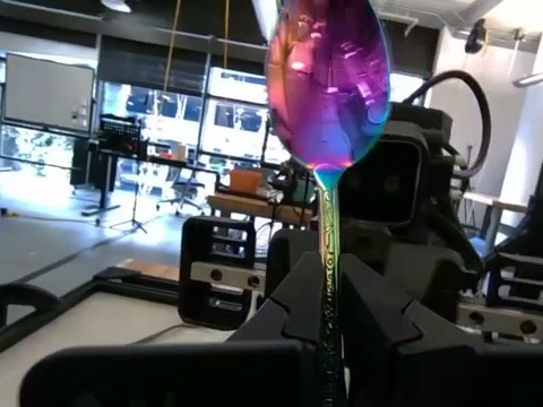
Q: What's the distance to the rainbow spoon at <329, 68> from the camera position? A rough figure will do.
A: 9 cm.
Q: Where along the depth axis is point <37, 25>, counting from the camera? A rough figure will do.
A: 393 cm.
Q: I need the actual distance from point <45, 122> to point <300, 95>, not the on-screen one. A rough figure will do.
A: 438 cm.
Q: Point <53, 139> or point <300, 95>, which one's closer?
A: Point <300, 95>.
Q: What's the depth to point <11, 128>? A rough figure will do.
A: 377 cm.
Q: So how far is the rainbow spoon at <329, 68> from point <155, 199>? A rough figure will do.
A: 410 cm.
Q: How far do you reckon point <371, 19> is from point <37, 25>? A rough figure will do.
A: 488 cm.
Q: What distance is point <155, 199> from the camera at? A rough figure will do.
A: 400 cm.
